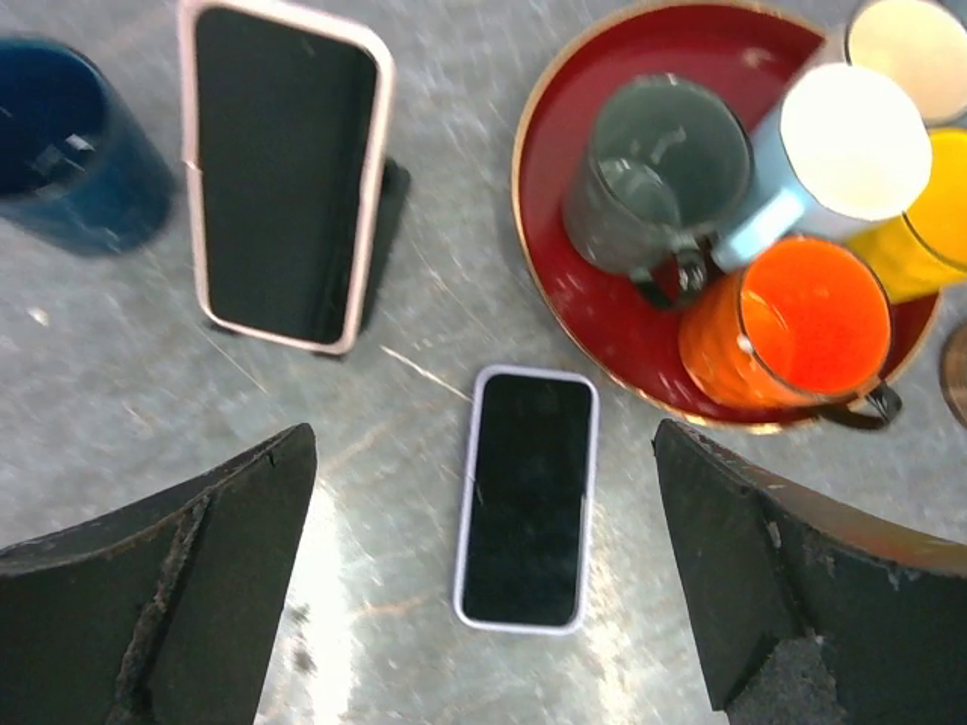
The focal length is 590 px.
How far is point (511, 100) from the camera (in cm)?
40.6
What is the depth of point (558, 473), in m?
0.353
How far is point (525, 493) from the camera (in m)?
0.348
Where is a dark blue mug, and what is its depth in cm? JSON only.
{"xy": [68, 144], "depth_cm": 34.6}
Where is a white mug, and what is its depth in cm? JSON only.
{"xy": [854, 144], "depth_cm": 29.6}
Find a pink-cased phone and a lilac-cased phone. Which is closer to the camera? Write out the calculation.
Pink-cased phone: at (283, 174), depth ≈ 24.3 cm
Lilac-cased phone: at (526, 496), depth ≈ 34.8 cm
Depths: 24.3 < 34.8
Closer: pink-cased phone
